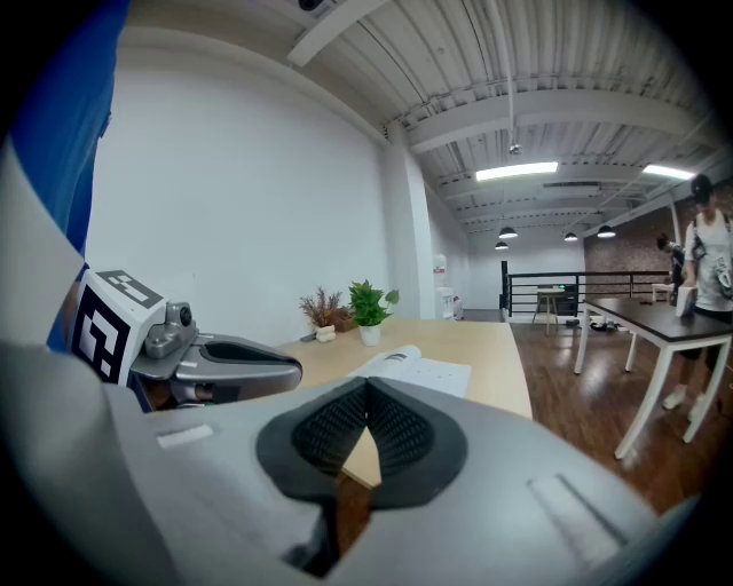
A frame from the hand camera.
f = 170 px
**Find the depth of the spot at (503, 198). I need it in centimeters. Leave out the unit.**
362.9

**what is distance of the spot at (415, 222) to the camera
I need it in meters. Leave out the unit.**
1.677

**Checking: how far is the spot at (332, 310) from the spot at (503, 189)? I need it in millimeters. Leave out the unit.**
4748

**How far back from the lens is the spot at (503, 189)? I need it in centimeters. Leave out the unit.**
308.1

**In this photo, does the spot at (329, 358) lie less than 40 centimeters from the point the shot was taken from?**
no

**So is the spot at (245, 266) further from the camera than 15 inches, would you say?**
yes

